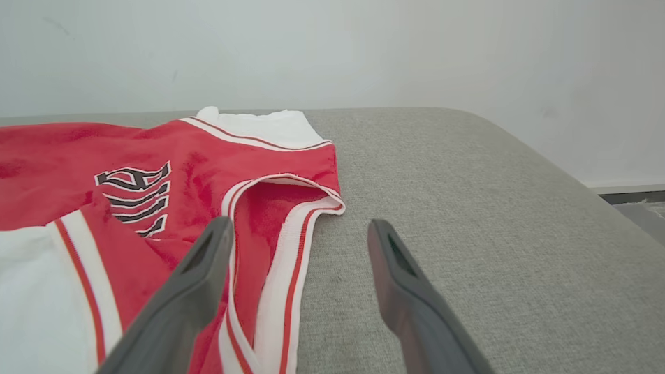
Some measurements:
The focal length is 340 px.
Question: What depth would a depth sensor at the camera report for point (129, 305)? (Unit: metres) Digits only.
Answer: 0.150

Question: Identify the one closer to the camera: point (394, 14) or point (104, 306).
Answer: point (104, 306)

Question: What's farther from the viewpoint: point (121, 58) or point (72, 196)?
Answer: point (121, 58)

Question: Compared with point (57, 255), is point (306, 50) closer to the camera? (Y/N)
Answer: N.

Question: how far point (129, 305) from point (121, 58)
(Unit: metres) Digits only.
Answer: 0.520

Question: Compute the norm of the vector from point (72, 196) to point (57, 255). (Unit: metres) Digits only.
Answer: 0.048

